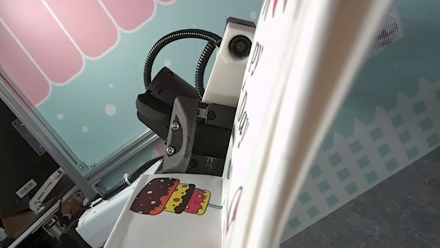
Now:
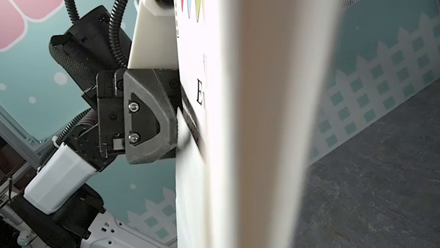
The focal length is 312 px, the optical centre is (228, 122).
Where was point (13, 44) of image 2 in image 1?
[72, 79]
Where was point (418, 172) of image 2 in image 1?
out of view
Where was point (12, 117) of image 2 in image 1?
[67, 145]
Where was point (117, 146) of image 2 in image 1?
moved
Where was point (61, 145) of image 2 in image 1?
moved
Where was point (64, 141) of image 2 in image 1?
moved
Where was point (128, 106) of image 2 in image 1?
moved
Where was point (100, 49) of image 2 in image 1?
moved
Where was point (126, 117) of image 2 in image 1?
moved
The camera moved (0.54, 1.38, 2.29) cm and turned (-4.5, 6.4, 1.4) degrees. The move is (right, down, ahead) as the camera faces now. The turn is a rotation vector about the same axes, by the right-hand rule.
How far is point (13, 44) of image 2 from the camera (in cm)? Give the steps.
Match in image 1: (72, 79)
Lens distortion: small, but non-square pixels can throw off triangulation
Depth by eye ≈ 66.5 cm
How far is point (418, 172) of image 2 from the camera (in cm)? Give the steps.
Match in image 1: out of view, so can't triangulate
Depth by eye ≈ 63.0 cm
